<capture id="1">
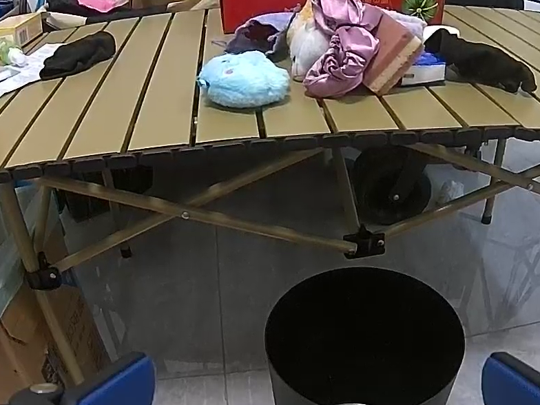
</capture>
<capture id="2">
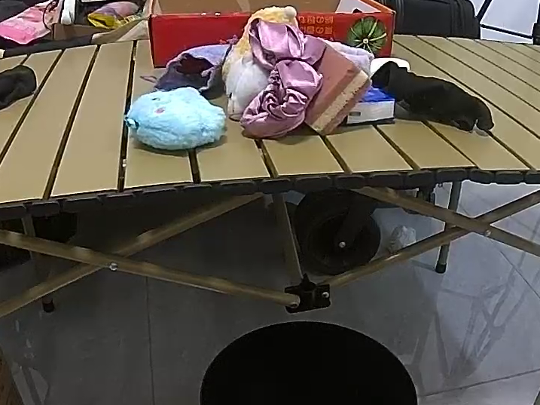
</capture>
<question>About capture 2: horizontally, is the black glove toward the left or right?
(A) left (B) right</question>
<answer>B</answer>
